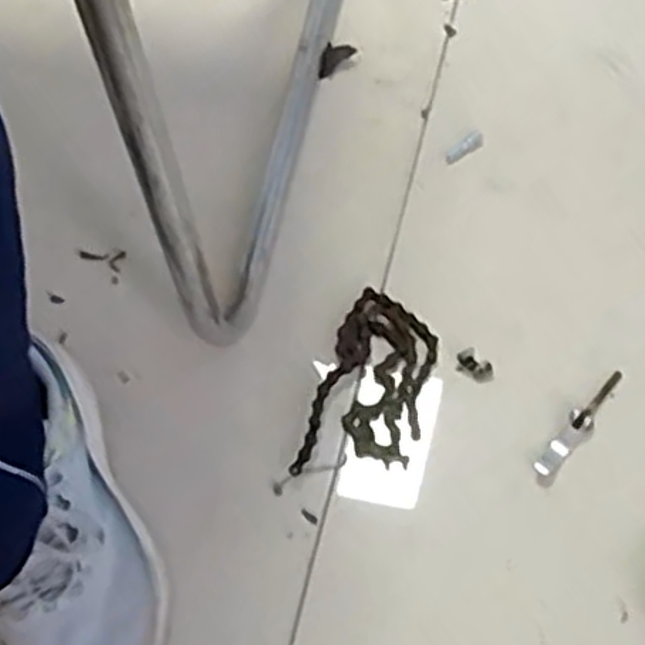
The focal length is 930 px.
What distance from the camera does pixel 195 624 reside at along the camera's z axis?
1.978 ft

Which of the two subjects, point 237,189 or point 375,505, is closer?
point 375,505

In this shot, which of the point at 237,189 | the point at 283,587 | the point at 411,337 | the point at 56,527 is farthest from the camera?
the point at 237,189

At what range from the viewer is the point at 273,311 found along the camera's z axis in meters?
0.705

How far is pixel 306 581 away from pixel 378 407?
0.442 ft

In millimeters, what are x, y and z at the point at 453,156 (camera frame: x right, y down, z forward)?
(110, -135, 775)

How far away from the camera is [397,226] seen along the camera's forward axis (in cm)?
74.0

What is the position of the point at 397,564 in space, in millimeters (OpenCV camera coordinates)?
(51, 165, 618)

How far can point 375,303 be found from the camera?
2.299 feet

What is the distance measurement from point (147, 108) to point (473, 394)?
0.314 m

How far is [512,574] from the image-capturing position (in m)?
0.606

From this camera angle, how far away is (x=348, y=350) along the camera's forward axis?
68.6cm

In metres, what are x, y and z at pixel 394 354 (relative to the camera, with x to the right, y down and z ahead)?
(0.054, 0.025, 0.687)

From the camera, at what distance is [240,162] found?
781mm

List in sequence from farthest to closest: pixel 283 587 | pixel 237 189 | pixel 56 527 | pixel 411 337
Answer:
pixel 237 189 → pixel 411 337 → pixel 283 587 → pixel 56 527

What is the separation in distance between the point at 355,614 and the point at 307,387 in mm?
165

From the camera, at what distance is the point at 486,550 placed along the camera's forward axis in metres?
0.616

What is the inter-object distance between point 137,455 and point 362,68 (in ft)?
1.290

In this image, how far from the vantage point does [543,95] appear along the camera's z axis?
31.65 inches

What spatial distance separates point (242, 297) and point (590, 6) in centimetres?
43.1

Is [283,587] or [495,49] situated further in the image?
[495,49]

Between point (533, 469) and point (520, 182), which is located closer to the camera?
point (533, 469)

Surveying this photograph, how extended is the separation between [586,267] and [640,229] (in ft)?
0.182
